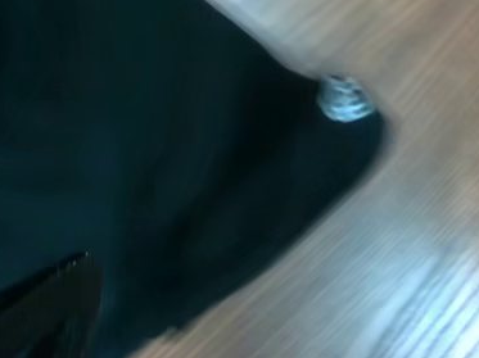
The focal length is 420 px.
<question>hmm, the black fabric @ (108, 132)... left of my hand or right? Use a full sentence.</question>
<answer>The lateral correction needed for the black fabric @ (108, 132) is to the left.</answer>
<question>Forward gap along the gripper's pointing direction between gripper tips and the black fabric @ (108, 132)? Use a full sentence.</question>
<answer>The approach depth from the fingertips to the black fabric @ (108, 132) is about 9.3 cm.</answer>
